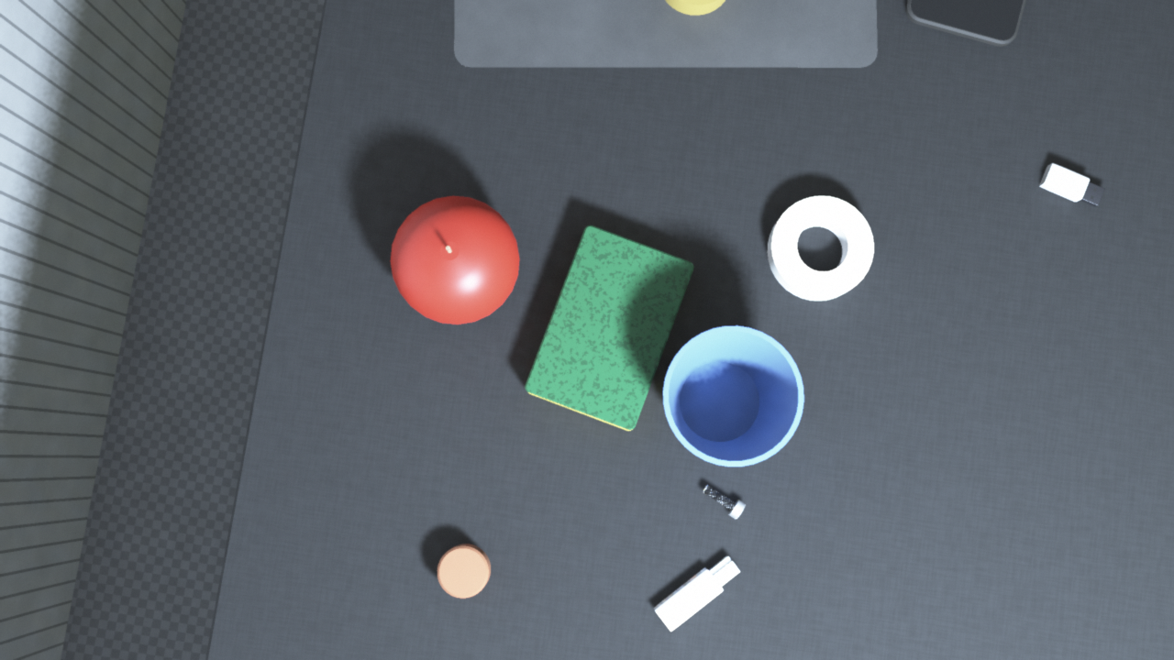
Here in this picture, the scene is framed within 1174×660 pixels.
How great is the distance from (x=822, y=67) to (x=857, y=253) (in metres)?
0.126

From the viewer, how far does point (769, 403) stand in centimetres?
80.0

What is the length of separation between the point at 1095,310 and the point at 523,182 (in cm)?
37.0

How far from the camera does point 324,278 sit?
829mm

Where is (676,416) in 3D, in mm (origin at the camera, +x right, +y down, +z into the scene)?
(52, 51, 773)

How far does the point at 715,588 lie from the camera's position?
80.0 cm

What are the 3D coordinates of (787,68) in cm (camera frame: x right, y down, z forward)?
(12.8, -16.8, 84.4)

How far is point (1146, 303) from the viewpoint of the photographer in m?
0.831

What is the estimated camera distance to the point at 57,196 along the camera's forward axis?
125.4 cm

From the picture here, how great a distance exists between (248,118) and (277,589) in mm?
829

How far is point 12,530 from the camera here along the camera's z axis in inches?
49.96

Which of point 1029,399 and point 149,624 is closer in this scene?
point 1029,399

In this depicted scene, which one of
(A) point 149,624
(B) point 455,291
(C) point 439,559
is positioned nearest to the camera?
(B) point 455,291

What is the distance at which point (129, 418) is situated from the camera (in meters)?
1.473

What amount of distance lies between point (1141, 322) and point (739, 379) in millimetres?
257

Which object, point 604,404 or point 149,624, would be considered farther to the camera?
point 149,624

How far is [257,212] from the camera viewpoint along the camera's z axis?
4.913ft

